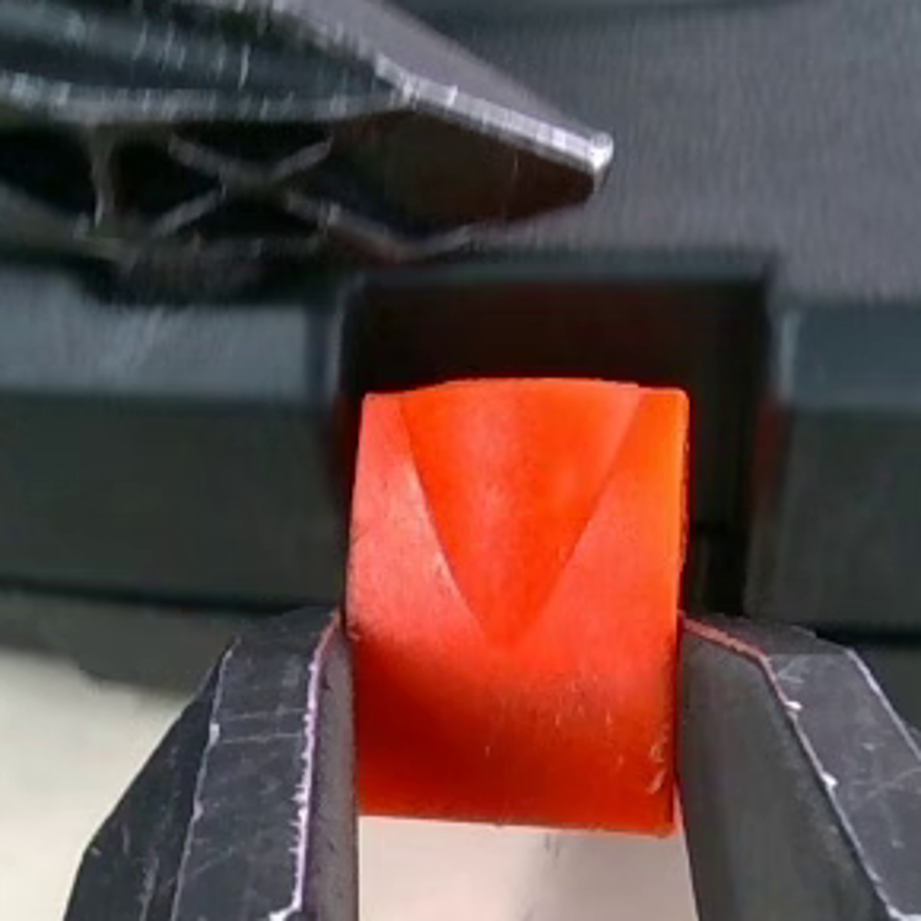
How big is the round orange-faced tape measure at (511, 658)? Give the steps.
Actual span ~ 3.5 cm
Opposite edges: (504, 820), (524, 382)
Apparent span = sqrt((524 - 504)**2 + (820 - 382)**2) = 438 px
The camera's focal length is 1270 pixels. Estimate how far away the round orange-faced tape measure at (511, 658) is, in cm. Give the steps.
Depth = focal length * actual span / apparent span = 1270 * 3.5 / 438 = 10.1 cm
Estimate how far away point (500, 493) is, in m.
0.102
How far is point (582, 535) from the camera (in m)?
0.101
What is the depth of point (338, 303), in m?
0.108
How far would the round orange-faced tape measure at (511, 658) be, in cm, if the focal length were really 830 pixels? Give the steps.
Depth = focal length * actual span / apparent span = 830 * 3.5 / 438 = 6.6 cm
